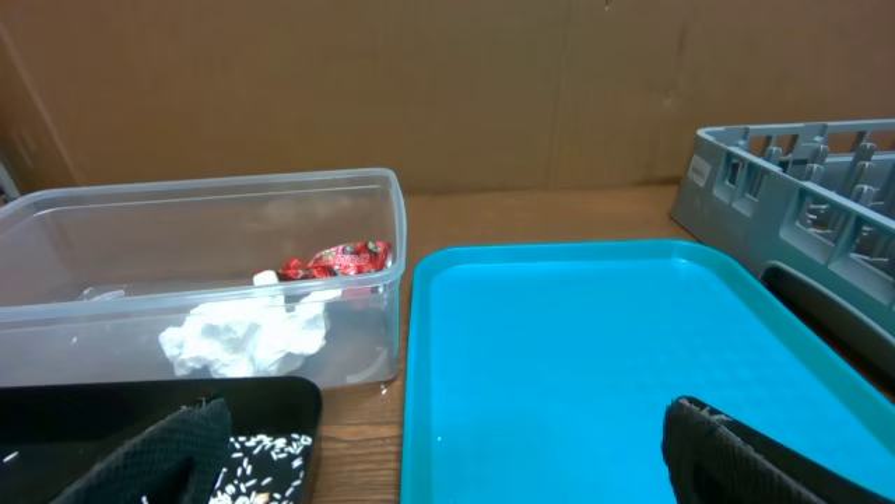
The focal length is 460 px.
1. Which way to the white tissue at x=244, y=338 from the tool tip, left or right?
left
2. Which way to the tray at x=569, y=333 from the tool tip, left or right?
right
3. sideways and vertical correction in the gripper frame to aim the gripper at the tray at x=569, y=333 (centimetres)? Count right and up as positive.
[9.7, -14.6]
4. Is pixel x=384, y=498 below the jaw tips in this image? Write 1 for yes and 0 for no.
1
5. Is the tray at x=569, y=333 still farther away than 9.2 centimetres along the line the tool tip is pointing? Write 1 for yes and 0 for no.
1
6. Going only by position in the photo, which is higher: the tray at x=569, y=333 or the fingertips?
the tray at x=569, y=333
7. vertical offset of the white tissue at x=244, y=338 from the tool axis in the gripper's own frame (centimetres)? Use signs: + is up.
-9.8
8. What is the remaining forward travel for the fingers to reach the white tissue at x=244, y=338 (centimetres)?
15.7
